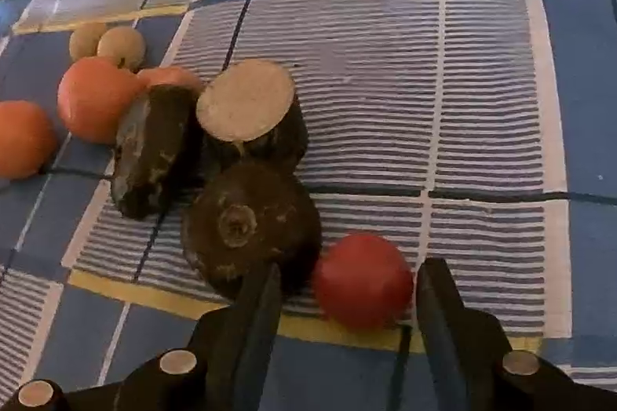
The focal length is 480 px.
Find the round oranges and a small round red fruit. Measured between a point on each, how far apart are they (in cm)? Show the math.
Round oranges: at (16, 137), depth ~ 17.3 cm
Small round red fruit: at (362, 278), depth ~ 11.1 cm
Gap in the image plane ~ 15.0 cm
Depth gap = 17.3 - 11.1 = 6.2 cm
Distance = sqrt(gap in the image plane**2 + depth gap**2) = sqrt(15.0**2 + 6.2**2) = 16.2 cm
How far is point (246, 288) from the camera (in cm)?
9.8
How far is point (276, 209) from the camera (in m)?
0.12
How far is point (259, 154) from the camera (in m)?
0.14
